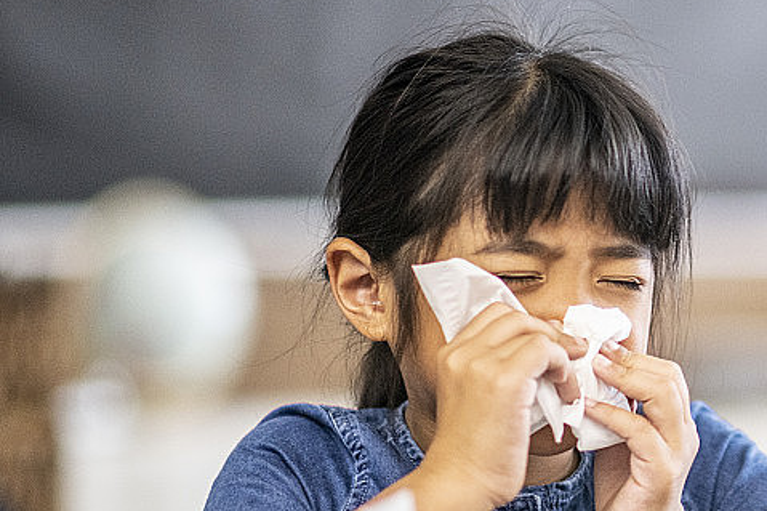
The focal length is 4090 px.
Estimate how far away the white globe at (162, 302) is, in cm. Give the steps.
Opposite edges: (166, 183), (166, 396)
True size ≈ 24.7 cm
Size in pixels = 396 - 183 = 213 px
Depth = focal length * true size / size in pixels = 4090 * 24.7 / 213 = 474.3 cm
